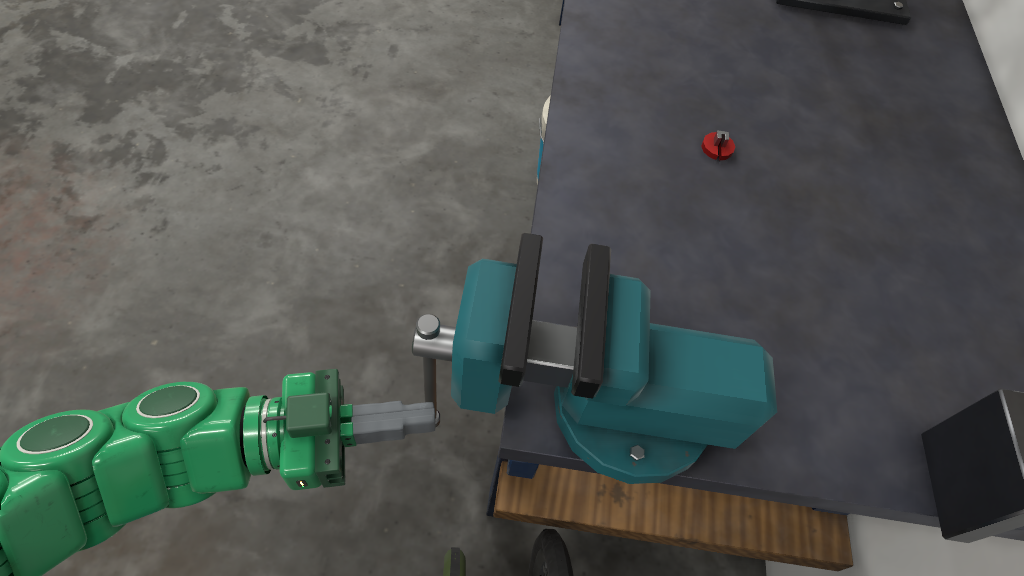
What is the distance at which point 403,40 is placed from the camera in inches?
86.97

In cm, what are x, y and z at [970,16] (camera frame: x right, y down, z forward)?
(70.4, -41.7, 102.9)

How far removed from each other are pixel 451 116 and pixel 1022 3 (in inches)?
56.62

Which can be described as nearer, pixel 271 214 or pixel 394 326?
pixel 394 326

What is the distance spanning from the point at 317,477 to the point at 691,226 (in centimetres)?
47.5

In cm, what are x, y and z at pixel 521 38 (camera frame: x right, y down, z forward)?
(3.2, -84.5, 226.9)

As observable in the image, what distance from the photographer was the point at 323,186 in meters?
1.857

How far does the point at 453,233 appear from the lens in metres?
1.812

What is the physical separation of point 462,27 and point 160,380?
1469mm

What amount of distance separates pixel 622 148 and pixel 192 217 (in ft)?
4.463

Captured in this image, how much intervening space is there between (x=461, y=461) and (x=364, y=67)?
1.308 metres

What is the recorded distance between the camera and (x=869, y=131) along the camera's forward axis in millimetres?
872

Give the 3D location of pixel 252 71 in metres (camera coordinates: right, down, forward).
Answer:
(-0.802, -0.669, 2.070)

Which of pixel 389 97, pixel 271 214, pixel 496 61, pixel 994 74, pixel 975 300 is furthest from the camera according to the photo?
pixel 496 61

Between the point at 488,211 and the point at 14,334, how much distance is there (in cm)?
117.4

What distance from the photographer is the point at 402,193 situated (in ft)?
6.133

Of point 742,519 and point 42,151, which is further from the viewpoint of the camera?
point 42,151

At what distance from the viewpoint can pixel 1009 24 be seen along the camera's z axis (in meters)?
0.938

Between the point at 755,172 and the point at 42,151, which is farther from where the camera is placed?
the point at 42,151

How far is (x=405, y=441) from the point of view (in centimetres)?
149.7

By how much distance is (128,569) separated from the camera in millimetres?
1312

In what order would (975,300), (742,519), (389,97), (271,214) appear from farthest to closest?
(389,97) → (271,214) → (742,519) → (975,300)

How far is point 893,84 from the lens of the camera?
3.043 feet
